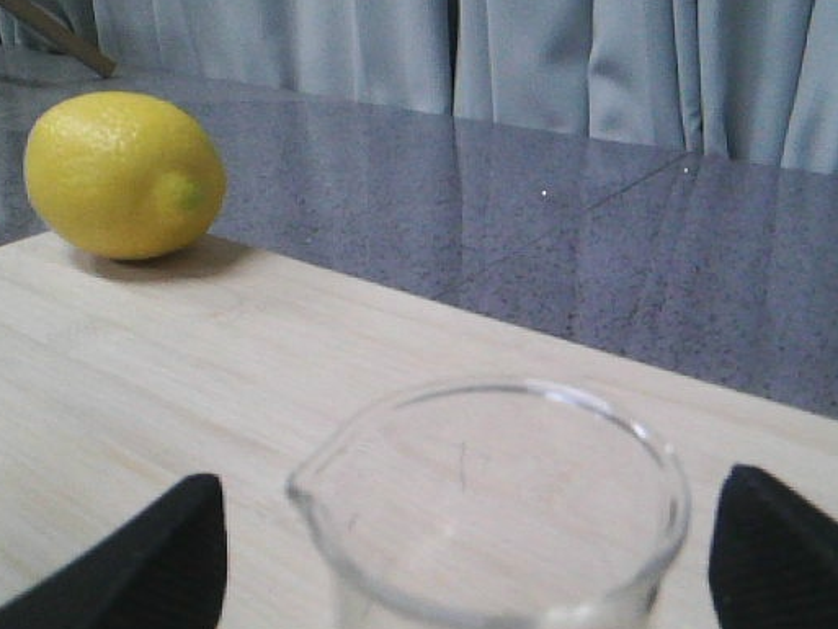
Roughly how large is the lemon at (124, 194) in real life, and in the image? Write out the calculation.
True span ≈ 6.3 cm
Endpoints: (124, 92), (124, 258)
Span in the image = 258 - 92 = 166 px
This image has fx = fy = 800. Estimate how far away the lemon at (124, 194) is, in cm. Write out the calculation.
Depth = focal length * true span / span in the image = 800 * 6.3 / 166 = 30.4 cm
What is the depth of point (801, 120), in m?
0.505
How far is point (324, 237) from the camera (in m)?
0.399
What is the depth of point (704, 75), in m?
0.518
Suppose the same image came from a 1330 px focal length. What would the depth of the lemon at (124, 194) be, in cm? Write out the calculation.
Depth = focal length * true span / span in the image = 1330 * 6.3 / 166 = 50.5 cm
